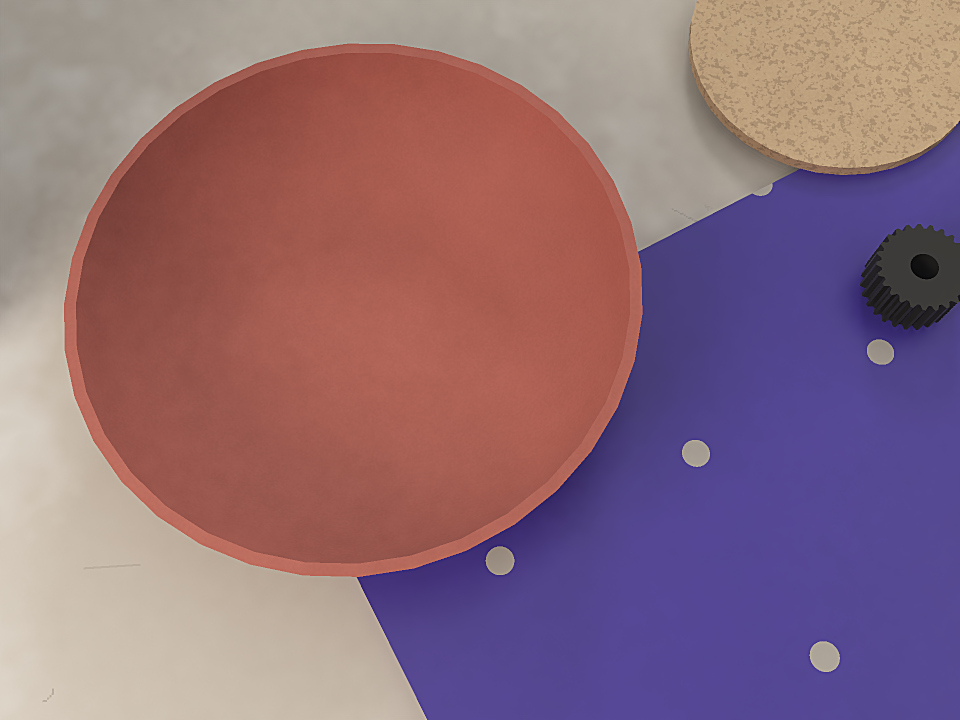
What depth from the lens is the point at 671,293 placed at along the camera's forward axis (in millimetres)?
301

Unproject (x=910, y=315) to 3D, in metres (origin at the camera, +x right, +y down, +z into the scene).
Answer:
(0.117, -0.012, 0.289)

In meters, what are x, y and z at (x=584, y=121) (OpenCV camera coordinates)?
(0.032, -0.073, 0.324)

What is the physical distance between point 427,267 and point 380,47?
0.201ft

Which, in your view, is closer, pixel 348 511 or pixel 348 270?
pixel 348 511

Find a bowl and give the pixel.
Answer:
[353, 310]

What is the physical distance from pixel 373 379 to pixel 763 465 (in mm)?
107

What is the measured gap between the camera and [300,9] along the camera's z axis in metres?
0.34

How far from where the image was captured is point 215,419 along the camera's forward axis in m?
0.28

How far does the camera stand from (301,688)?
269mm

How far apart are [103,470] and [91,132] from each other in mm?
108

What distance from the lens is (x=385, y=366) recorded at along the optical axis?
0.954 ft

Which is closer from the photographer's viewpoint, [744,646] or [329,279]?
[744,646]

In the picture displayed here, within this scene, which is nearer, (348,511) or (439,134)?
(348,511)

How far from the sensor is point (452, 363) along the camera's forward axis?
29.1 centimetres

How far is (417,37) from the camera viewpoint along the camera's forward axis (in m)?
0.34

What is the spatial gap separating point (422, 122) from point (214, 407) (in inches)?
3.87

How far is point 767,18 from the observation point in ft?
1.07
